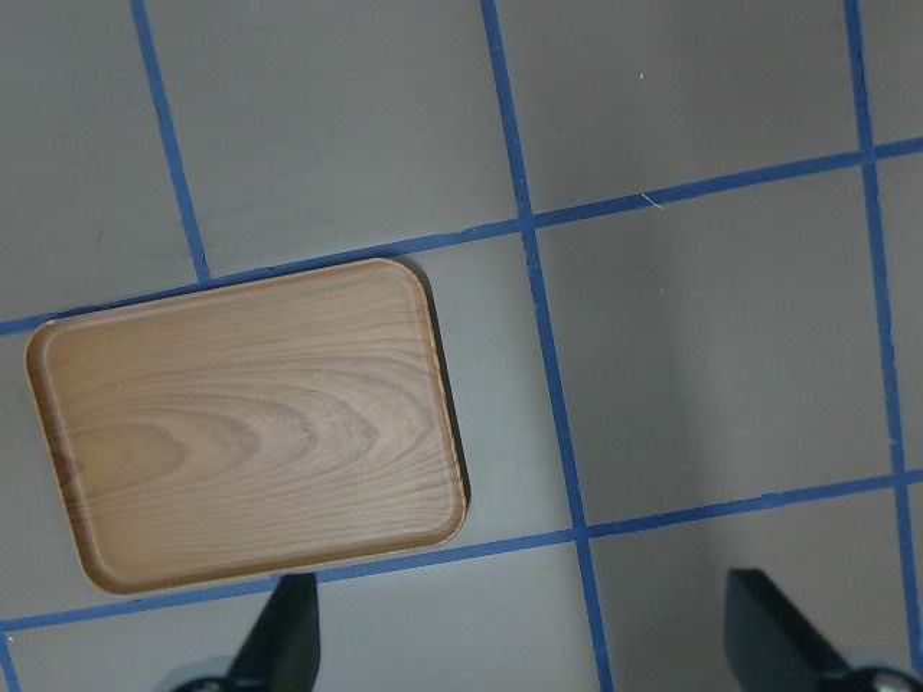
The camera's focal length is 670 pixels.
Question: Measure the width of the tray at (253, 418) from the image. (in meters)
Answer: 0.225 meters

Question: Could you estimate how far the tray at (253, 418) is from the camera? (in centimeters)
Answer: 51.4 centimeters

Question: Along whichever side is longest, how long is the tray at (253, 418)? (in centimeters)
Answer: 31.9 centimeters

